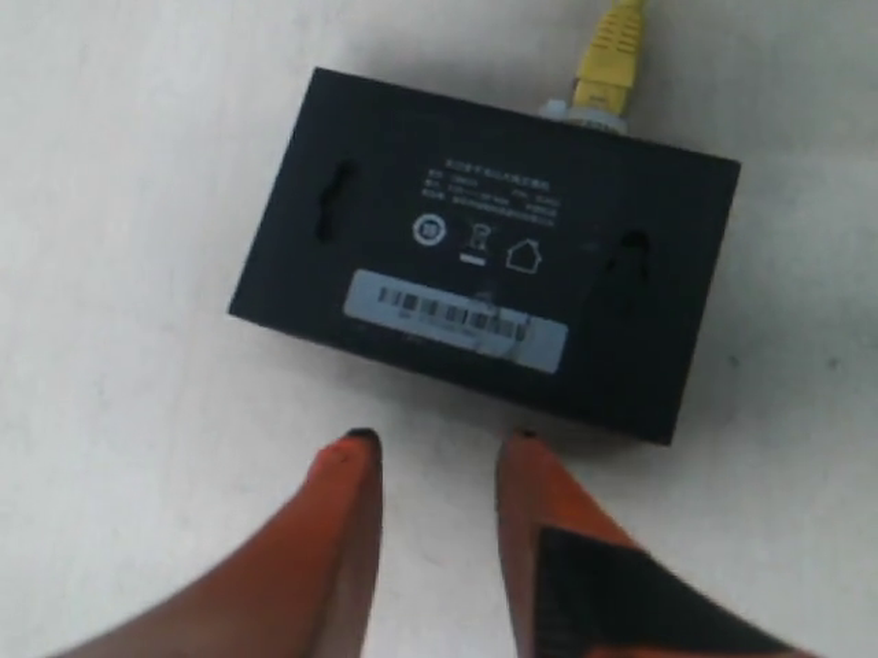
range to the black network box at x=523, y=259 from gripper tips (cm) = 4.1
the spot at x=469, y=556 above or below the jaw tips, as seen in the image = below
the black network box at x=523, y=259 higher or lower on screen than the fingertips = higher
